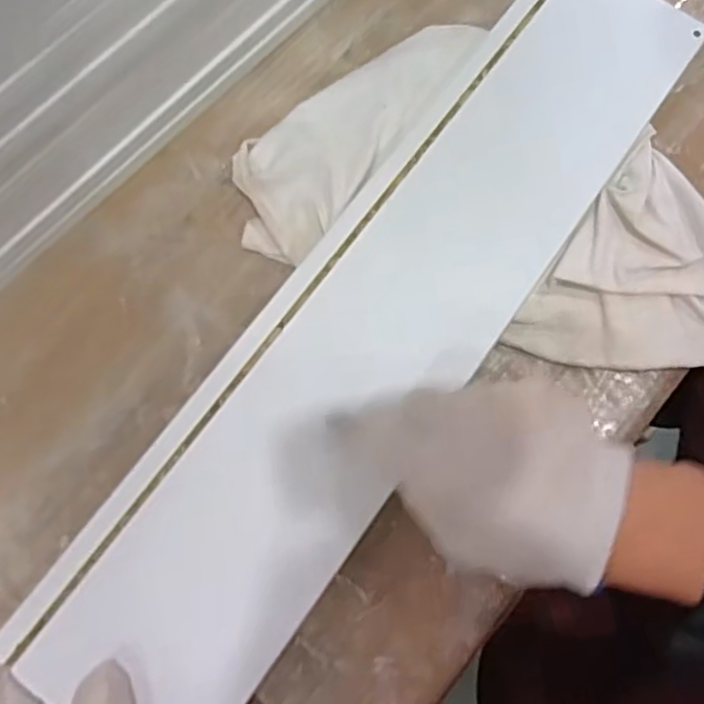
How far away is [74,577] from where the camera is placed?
398mm

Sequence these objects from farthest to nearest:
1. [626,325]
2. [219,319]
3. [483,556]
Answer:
[219,319] → [626,325] → [483,556]

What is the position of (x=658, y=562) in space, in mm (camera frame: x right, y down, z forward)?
(141, 95, 304)

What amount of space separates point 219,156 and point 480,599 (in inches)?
12.38

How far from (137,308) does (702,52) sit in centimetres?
40.0

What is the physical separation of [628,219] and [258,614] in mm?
289

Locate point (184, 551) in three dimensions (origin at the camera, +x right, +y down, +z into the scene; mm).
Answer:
(-77, 96, 392)

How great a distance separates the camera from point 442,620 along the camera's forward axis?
0.392m

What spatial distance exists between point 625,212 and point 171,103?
293 mm

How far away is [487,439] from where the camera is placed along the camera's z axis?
315 millimetres

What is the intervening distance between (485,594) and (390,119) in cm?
28.3

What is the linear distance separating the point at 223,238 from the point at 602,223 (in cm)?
23.6

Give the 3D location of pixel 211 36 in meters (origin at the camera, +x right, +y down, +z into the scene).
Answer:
(-0.083, -0.197, 0.428)

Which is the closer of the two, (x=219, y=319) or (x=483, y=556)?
(x=483, y=556)

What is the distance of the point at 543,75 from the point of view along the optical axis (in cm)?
39.9

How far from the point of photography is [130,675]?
38.6cm

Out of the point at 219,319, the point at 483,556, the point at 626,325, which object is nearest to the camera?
the point at 483,556

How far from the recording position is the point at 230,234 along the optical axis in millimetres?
451

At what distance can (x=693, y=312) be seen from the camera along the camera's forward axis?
37.4 centimetres

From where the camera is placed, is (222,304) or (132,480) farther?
(222,304)

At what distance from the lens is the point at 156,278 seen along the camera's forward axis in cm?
45.9

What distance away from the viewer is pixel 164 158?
1.549 feet

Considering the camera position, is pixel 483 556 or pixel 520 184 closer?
pixel 483 556
